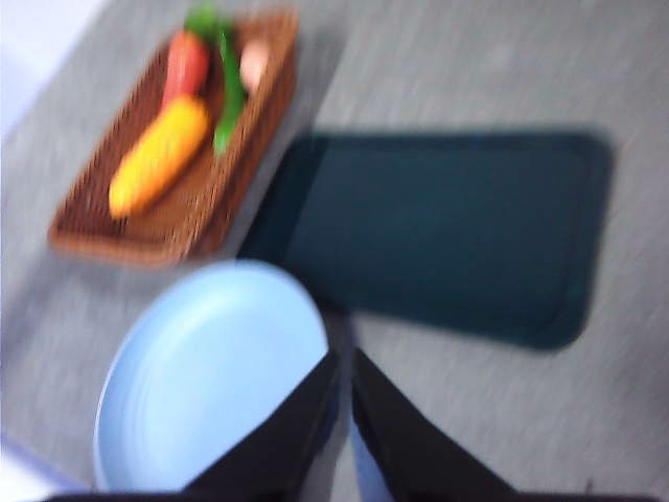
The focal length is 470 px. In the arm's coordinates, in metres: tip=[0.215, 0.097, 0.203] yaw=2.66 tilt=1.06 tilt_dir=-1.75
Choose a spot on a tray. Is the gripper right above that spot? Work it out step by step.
Tray: at (450, 231)
Where the gripper would land: (496, 476)
Gap right in the image ≈ -0.002 m
Gap up in the image ≈ 0.155 m
Image right, in the arm's axes = (cos(yaw), sin(yaw)) = (cos(2.66), sin(2.66)) = (-0.886, 0.463)
Image up, in the arm's axes = (-sin(yaw), cos(yaw)) = (-0.463, -0.886)
Move = gap right × image right + gap up × image up = -0.002 × (-0.886, 0.463) + 0.155 × (-0.463, -0.886) = (-0.070, -0.138) m
Goal = tip + move = (0.215, 0.097) + (-0.070, -0.138) = (0.145, -0.041) m
Length of the move = √((-0.070)² + (-0.138)²) = 0.155 m
Lined up (within 0.02 m)? 0.155 ≥ 0.02, so no
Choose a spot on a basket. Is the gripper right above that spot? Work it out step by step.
Basket: at (78, 224)
Where the gripper would land: (496, 476)
Gap right in the image ≈ -0.349 m
Gap up in the image ≈ 0.241 m
Image right, in the arm's axes = (cos(yaw), sin(yaw)) = (cos(2.66), sin(2.66)) = (-0.886, 0.463)
Image up, in the arm's axes = (-sin(yaw), cos(yaw)) = (-0.463, -0.886)
Move = gap right × image right + gap up × image up = -0.349 × (-0.886, 0.463) + 0.241 × (-0.463, -0.886) = (0.198, -0.375) m
Goal = tip + move = (0.215, 0.097) + (0.198, -0.375) = (0.413, -0.278) m
Length of the move = √(0.198² + (-0.375)²) = 0.424 m
Lined up (within 0.02 m)? 0.424 ≥ 0.02, so no
